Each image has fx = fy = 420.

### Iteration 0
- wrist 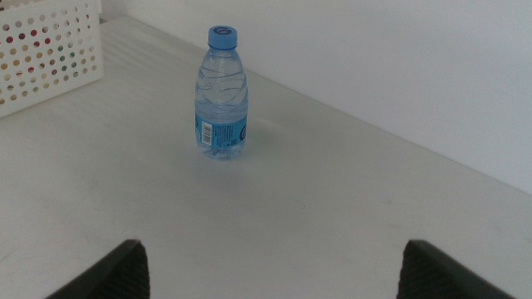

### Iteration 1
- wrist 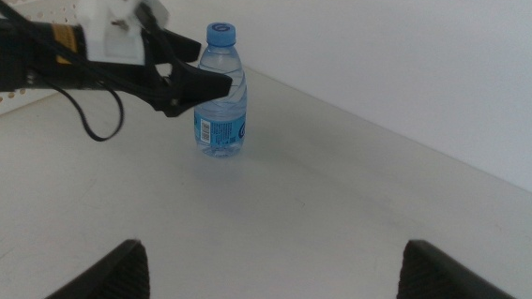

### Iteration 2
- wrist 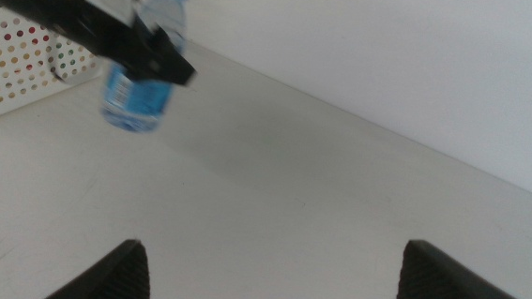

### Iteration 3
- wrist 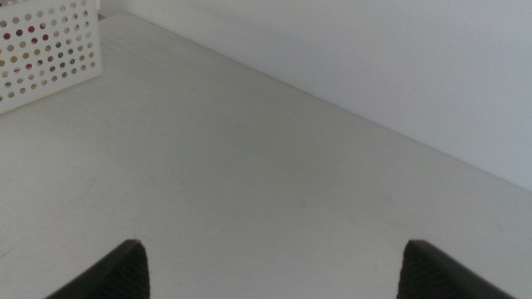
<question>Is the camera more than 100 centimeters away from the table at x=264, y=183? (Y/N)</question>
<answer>N</answer>
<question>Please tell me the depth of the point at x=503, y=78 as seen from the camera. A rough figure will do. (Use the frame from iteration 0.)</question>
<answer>Estimated at 51 centimeters.</answer>
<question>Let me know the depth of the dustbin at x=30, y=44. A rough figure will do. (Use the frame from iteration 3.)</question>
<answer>Estimated at 55 centimeters.</answer>
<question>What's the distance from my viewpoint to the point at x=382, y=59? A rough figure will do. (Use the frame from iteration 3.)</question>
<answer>Around 59 centimeters.</answer>
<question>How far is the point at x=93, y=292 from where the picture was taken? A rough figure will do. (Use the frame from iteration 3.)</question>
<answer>Maybe 8 centimeters.</answer>
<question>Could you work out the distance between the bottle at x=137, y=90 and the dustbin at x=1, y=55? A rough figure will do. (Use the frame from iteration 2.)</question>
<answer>~25 centimeters</answer>
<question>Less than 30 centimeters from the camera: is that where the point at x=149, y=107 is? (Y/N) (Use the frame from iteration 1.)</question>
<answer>N</answer>
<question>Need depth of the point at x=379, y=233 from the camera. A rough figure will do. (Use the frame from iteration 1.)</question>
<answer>I'd estimate 47 centimeters.</answer>
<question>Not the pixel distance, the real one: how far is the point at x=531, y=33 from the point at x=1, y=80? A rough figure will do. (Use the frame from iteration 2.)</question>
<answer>Looks like 63 centimeters.</answer>
